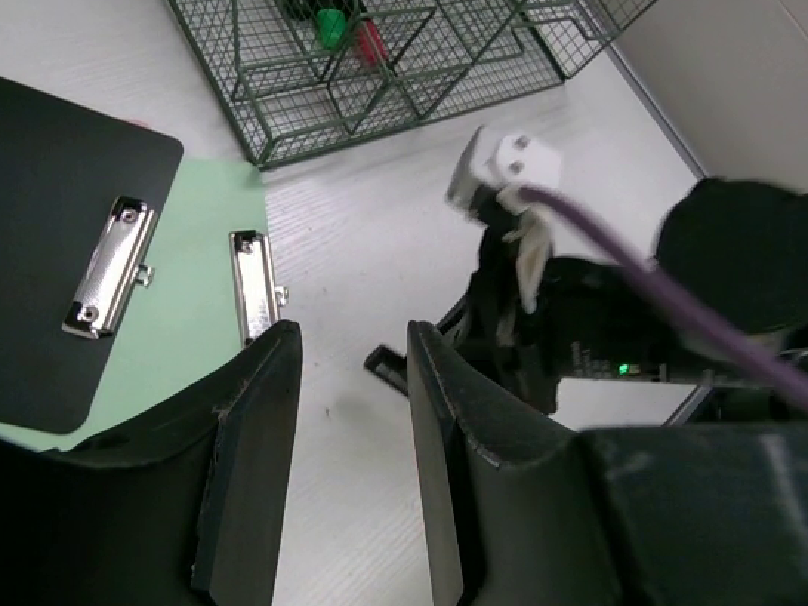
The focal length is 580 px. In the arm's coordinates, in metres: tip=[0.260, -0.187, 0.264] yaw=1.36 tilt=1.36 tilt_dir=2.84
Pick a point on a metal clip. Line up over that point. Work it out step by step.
Metal clip: pixel (116, 267)
Spot straight below the gripper: (207, 457)
Gap right in the image: about -0.073 m
Gap up in the image: about 0.113 m
Image right, in the arm's axes = (cos(yaw), sin(yaw)) = (cos(1.36), sin(1.36)) = (0.209, 0.978)
Image up, in the arm's axes = (-sin(yaw), cos(yaw)) = (-0.978, 0.209)
Move = gap right * image right + gap up * image up = -0.073 * (0.209, 0.978) + 0.113 * (-0.978, 0.209) = (-0.126, -0.048) m
Target = tip + move = (0.260, -0.187) + (-0.126, -0.048) = (0.134, -0.235) m
Distance to move = sqrt((-0.126)^2 + (-0.048)^2) = 0.135 m
Lined up before the move (within 0.02 m)? 0.135 >= 0.02, so no
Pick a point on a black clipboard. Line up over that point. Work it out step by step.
Black clipboard: pixel (14, 174)
Spot straight below the gripper: (207, 457)
Gap right in the image: about -0.146 m
Gap up in the image: about 0.168 m
Image right, in the arm's axes = (cos(yaw), sin(yaw)) = (cos(1.36), sin(1.36)) = (0.209, 0.978)
Image up, in the arm's axes = (-sin(yaw), cos(yaw)) = (-0.978, 0.209)
Move = gap right * image right + gap up * image up = -0.146 * (0.209, 0.978) + 0.168 * (-0.978, 0.209) = (-0.195, -0.108) m
Target = tip + move = (0.260, -0.187) + (-0.195, -0.108) = (0.065, -0.295) m
Distance to move = sqrt((-0.195)^2 + (-0.108)^2) = 0.223 m
Lined up before the move (within 0.02 m)? 0.223 >= 0.02, so no
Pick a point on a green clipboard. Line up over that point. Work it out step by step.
Green clipboard: pixel (179, 332)
Spot straight below the gripper: (207, 457)
Gap right in the image: about -0.028 m
Gap up in the image: about 0.078 m
Image right, in the arm's axes = (cos(yaw), sin(yaw)) = (cos(1.36), sin(1.36)) = (0.209, 0.978)
Image up, in the arm's axes = (-sin(yaw), cos(yaw)) = (-0.978, 0.209)
Move = gap right * image right + gap up * image up = -0.028 * (0.209, 0.978) + 0.078 * (-0.978, 0.209) = (-0.082, -0.011) m
Target = tip + move = (0.260, -0.187) + (-0.082, -0.011) = (0.178, -0.198) m
Distance to move = sqrt((-0.082)^2 + (-0.011)^2) = 0.083 m
Lined up before the move (within 0.02 m)? 0.083 >= 0.02, so no
